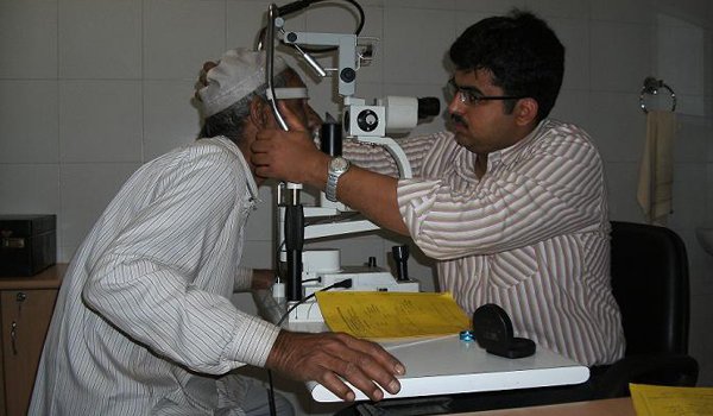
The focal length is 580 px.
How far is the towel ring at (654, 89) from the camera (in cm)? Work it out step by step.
Opposite edges: (639, 98), (676, 98)
Physical size: about 18.6 cm
Apparent size = 676 - 639 = 37 px
Distance from the camera = focal length * physical size / apparent size = 580 * 18.6 / 37 = 291.6 cm
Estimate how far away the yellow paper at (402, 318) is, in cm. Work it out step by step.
Opposite edges: (321, 314), (470, 318)
Physical size: about 30.1 cm
Apparent size = sqrt((470 - 321)^2 + (318 - 314)^2) = 149 px
Distance from the camera = focal length * physical size / apparent size = 580 * 30.1 / 149 = 117.2 cm
